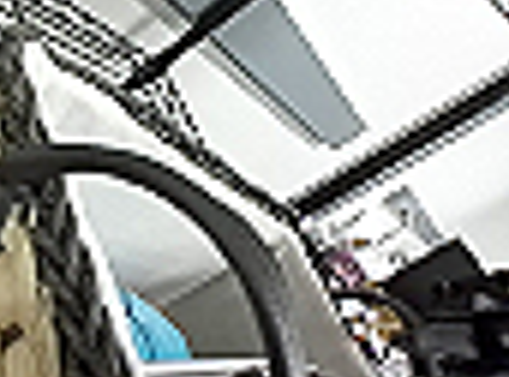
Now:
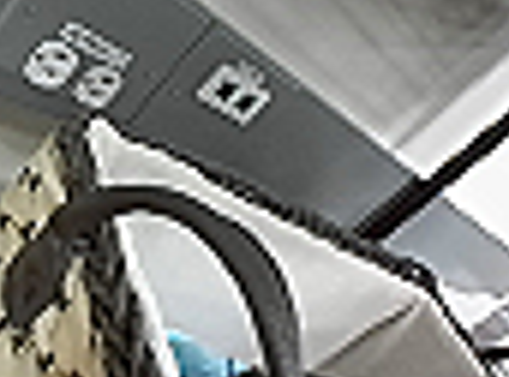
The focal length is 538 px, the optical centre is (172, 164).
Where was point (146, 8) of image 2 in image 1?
out of view
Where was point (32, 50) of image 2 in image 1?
out of view
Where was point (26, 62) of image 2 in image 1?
out of view
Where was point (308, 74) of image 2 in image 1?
out of view
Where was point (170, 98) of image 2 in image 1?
out of view
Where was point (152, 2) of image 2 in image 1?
out of view
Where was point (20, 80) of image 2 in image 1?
out of view
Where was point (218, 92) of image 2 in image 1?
out of view
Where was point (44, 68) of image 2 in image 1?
out of view
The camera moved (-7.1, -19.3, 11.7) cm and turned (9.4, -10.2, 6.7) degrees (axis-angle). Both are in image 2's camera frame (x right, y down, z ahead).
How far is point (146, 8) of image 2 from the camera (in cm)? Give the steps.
Same point in image 1: out of view, so can't triangulate
Depth ≈ 35.6 cm
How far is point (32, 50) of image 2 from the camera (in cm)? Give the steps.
Same point in image 1: out of view, so can't triangulate
Depth ≈ 34.3 cm
